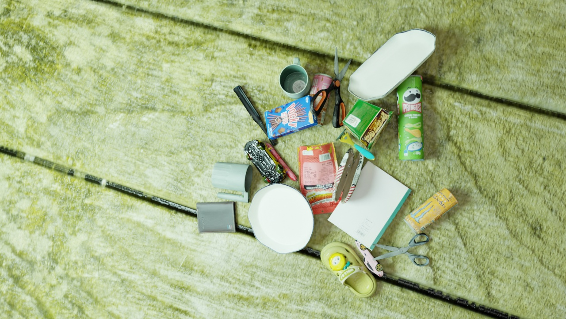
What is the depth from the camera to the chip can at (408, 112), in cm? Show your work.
Edge pixels: (409, 76), (411, 160)
Actual size across the line of sight ≈ 23.4 cm
Size in the image = √((411 - 409)² + (160 - 76)²) = 84 px
Focal length ≈ 410 px
Depth = focal length × actual size / size in the image = 410 × 23.4 / 84 = 114.2 cm
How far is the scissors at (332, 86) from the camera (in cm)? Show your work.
Edge pixels: (336, 48), (339, 127)
Actual size across the line of sight ≈ 22.7 cm
Size in the image = √((339 - 336)² + (127 - 48)²) = 79 px
Depth = focal length × actual size / size in the image = 410 × 22.7 / 79 = 117.8 cm
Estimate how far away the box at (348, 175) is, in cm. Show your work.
Edge pixels: (352, 149), (333, 201)
Actual size across the line of sight ≈ 15.5 cm
Size in the image = √((352 - 333)² + (201 - 149)²) = 55 px
Depth = focal length × actual size / size in the image = 410 × 15.5 / 55 = 115.5 cm
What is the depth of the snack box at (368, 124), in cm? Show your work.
Edge pixels: (392, 111), (367, 149)
Actual size across the line of sight ≈ 12.7 cm
Size in the image = √((392 - 367)² + (149 - 111)²) = 45 px
Depth = focal length × actual size / size in the image = 410 × 12.7 / 45 = 115.7 cm
